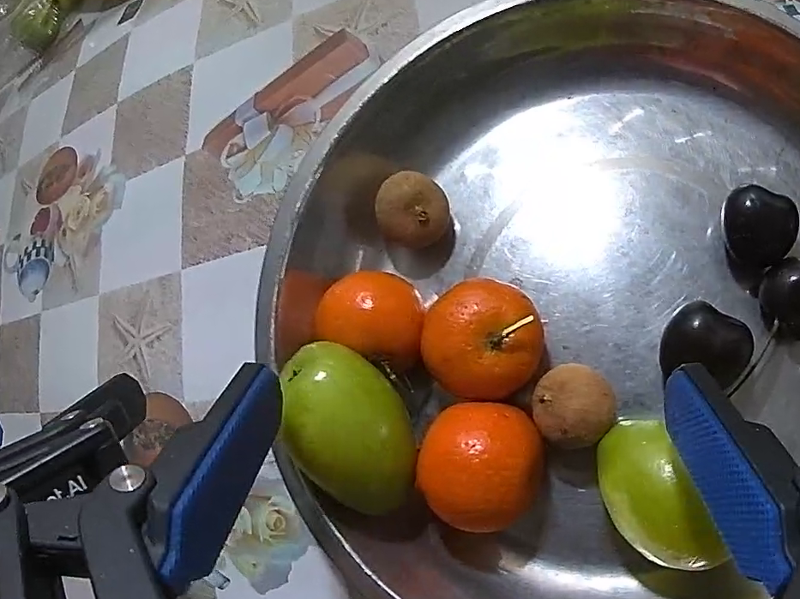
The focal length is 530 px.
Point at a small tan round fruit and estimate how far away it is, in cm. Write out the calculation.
Position in the image: (574, 401)
Edges: (543, 434), (602, 376)
Size in pixels = sqrt((602 - 543)^2 + (434 - 376)^2) = 83 px
Real size: about 2.3 cm
Depth = focal length * real size / size in pixels = 530 * 2.3 / 83 = 14.7 cm
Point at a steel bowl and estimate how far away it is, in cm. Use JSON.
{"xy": [588, 122], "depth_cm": 18.8}
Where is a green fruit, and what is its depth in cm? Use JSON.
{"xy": [345, 424], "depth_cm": 12.5}
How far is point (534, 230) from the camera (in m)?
0.182
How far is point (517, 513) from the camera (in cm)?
13.0
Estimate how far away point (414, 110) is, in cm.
18.6
